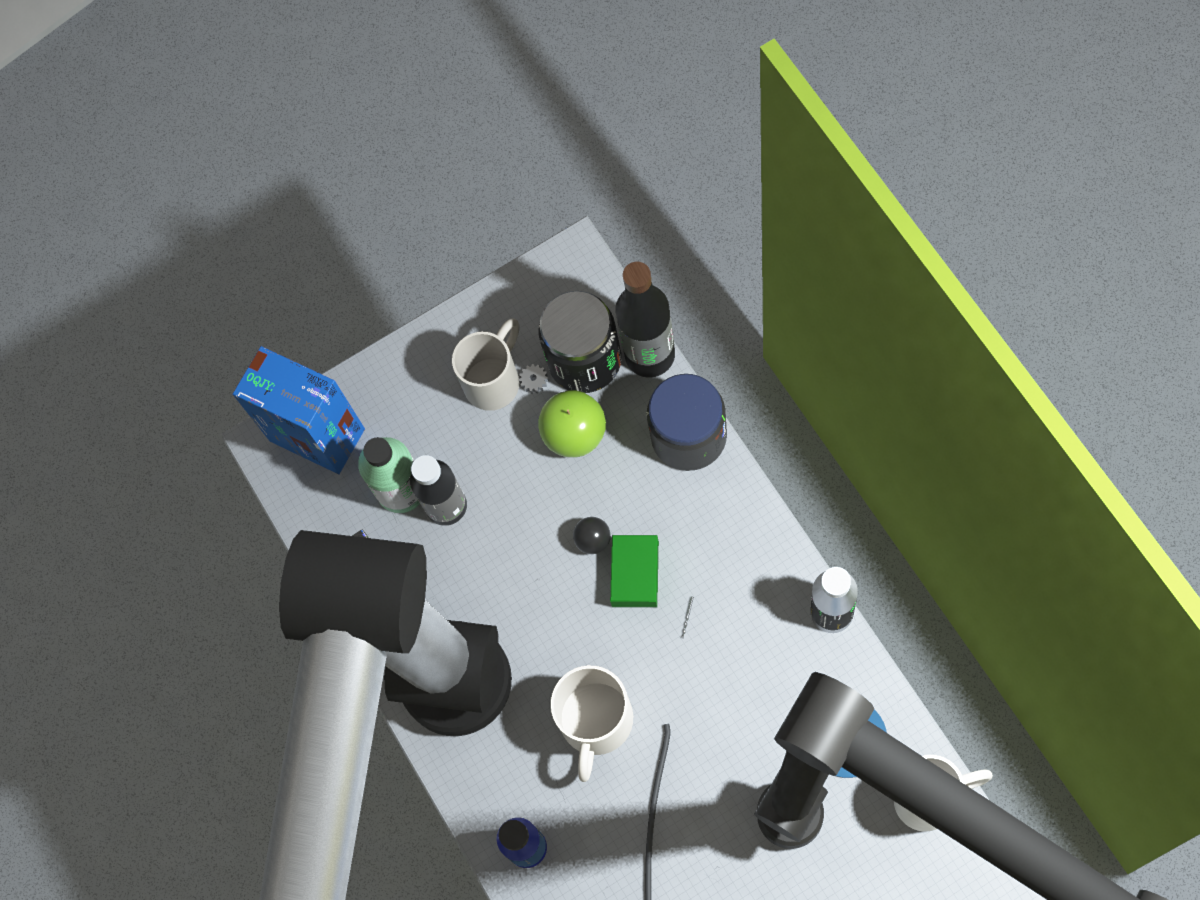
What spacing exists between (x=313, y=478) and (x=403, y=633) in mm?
657

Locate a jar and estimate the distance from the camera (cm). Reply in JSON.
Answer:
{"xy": [580, 341], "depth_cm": 208.6}

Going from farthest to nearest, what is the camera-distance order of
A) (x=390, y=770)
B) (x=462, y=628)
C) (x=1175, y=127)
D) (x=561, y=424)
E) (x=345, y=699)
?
(x=1175, y=127)
(x=390, y=770)
(x=561, y=424)
(x=462, y=628)
(x=345, y=699)

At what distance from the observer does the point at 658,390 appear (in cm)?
207.7

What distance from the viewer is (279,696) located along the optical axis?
9.812 feet

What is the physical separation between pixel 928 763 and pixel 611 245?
187.0cm

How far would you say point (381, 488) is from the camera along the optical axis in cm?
207.2

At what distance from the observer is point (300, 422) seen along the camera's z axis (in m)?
2.03

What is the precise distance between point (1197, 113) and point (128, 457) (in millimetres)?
1909

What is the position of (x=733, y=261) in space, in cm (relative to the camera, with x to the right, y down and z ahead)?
(22.7, -32.0, 316.3)

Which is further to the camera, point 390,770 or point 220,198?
point 220,198

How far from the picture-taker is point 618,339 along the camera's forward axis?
2154 mm

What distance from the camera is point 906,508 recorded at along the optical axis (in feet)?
9.11

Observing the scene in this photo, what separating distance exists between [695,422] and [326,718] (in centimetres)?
65.6

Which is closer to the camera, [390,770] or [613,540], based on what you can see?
[613,540]

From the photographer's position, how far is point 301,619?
155.7 cm

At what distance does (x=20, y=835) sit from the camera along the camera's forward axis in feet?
9.70

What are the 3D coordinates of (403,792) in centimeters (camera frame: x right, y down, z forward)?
(-30.9, 53.8, 292.4)
